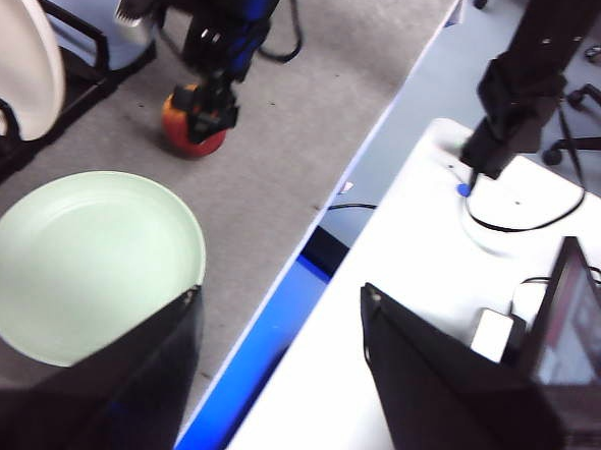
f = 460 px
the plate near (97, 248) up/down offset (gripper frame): 13.3 cm down
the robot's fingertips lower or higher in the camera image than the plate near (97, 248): lower
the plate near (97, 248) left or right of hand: left
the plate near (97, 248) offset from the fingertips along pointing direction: 31.7 cm
